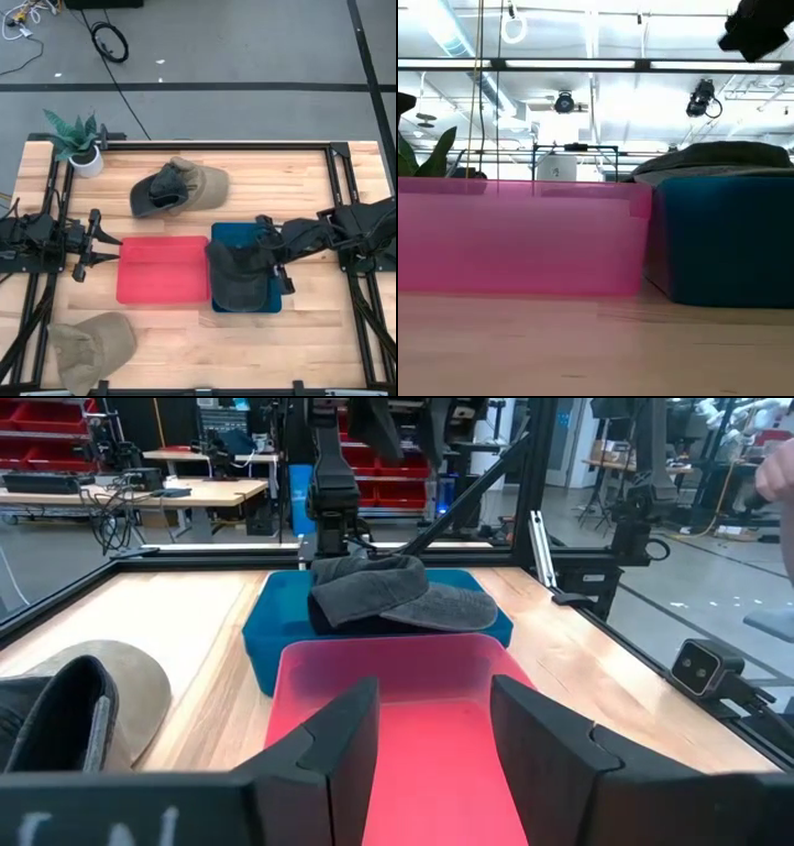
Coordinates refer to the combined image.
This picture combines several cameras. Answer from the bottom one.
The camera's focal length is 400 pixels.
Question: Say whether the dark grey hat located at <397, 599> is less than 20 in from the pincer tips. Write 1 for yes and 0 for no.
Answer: 1

